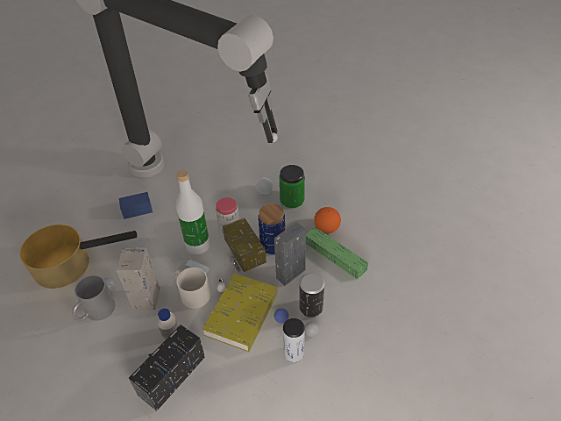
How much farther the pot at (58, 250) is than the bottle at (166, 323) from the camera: 0.27m.
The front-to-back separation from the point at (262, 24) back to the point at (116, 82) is 0.34m.
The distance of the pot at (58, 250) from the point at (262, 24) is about 0.94m.
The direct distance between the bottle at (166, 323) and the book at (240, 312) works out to 0.20m.
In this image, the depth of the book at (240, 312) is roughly 1.37m.
